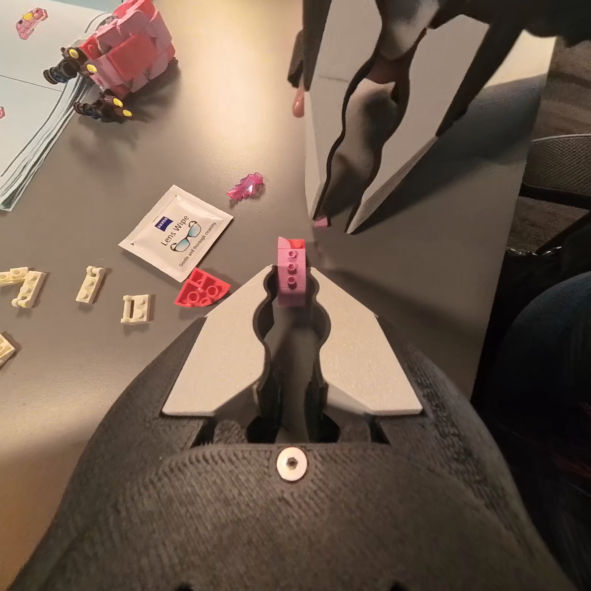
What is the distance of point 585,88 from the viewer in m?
1.089

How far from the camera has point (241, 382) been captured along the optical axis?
2.78 inches

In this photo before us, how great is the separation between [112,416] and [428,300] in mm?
157

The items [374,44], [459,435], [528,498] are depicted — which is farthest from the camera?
[528,498]

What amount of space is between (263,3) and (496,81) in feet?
0.713

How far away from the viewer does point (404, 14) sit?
0.399 ft

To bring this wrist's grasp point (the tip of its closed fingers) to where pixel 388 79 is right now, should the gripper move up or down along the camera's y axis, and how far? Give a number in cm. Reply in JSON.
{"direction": "up", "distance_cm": 12.5}

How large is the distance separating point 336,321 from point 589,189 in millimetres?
347

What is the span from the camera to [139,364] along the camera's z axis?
0.140m

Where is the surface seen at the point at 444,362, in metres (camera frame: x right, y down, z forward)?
(0.084, 0.038, 0.140)

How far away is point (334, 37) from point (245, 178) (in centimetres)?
8.5

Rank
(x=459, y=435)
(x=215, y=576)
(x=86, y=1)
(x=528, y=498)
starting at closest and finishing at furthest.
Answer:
(x=215, y=576) < (x=459, y=435) < (x=528, y=498) < (x=86, y=1)

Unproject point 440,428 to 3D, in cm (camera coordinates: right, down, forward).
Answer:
(3.5, 3.2, 6.0)

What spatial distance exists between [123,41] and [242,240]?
0.166m

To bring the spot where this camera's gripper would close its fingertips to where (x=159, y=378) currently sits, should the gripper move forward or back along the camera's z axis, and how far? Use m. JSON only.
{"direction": "back", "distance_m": 0.080}

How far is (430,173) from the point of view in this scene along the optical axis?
177 mm

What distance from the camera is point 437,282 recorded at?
15.4 cm

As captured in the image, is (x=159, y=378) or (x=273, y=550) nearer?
(x=273, y=550)

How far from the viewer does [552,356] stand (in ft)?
0.578

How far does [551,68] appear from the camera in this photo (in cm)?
112.4

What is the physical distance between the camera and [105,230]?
0.536 feet

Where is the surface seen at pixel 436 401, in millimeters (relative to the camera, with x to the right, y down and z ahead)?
(38, 28, 66)

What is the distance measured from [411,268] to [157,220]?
0.553 ft

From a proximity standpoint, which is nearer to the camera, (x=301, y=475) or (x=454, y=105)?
(x=301, y=475)

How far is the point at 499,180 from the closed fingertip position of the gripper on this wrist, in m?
0.160

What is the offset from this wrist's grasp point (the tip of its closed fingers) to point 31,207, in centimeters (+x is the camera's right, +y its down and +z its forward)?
(-17.9, -4.4, 1.6)

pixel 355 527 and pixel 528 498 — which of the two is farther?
pixel 528 498
